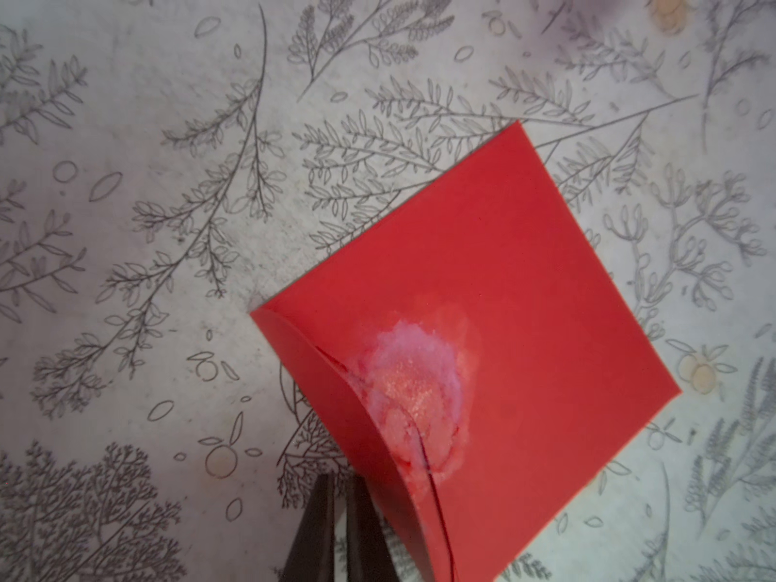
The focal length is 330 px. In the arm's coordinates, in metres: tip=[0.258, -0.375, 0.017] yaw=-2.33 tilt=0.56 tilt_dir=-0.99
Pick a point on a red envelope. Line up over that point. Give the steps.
Red envelope: pixel (459, 342)
Where the gripper would land: (347, 478)
Error right in the image ≈ 0.036 m
Error up in the image ≈ 0.038 m
Image right, in the arm's axes = (cos(yaw), sin(yaw)) = (cos(-2.33), sin(-2.33)) = (-0.688, -0.725)
Image up, in the arm's axes = (-sin(yaw), cos(yaw)) = (0.725, -0.688)
Move = error right * image right + error up * image up = 0.036 * (-0.688, -0.725) + 0.038 * (0.725, -0.688) = (0.003, -0.052) m
Target = tip + move = (0.258, -0.375) + (0.003, -0.052) = (0.261, -0.427) m
Distance to move = sqrt(0.003^2 + (-0.052)^2) = 0.052 m
Lined up before the move (within 0.02 m)? 0.052 >= 0.02, so no
